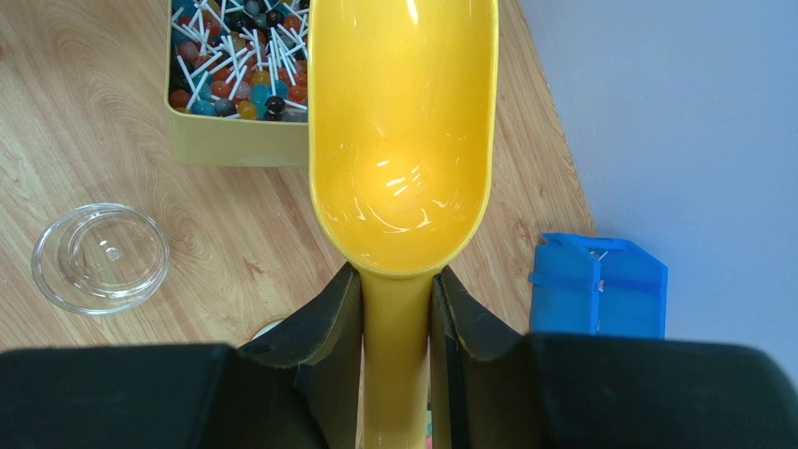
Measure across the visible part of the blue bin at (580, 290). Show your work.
Physical size ~ 18.2 cm
Edge pixels: (530, 281), (666, 289)
Apparent size = sqrt((666 - 530)**2 + (289 - 281)**2) = 136 px
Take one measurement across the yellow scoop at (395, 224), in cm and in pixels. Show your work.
Physical size ~ 4.8 cm
Edge pixels: (321, 224), (478, 224)
Apparent size = 478 - 321 = 157 px
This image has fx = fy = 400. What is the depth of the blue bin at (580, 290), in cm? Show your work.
Depth = focal length * physical size / apparent size = 400 * 18.2 / 136 = 53.5 cm
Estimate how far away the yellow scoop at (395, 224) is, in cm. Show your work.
Depth = focal length * physical size / apparent size = 400 * 4.8 / 157 = 12.2 cm
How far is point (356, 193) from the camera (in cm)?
12.8
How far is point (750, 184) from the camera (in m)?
0.466
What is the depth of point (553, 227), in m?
0.618
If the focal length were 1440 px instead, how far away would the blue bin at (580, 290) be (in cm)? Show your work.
Depth = focal length * physical size / apparent size = 1440 * 18.2 / 136 = 192.7 cm
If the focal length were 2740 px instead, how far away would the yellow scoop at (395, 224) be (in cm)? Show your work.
Depth = focal length * physical size / apparent size = 2740 * 4.8 / 157 = 83.8 cm
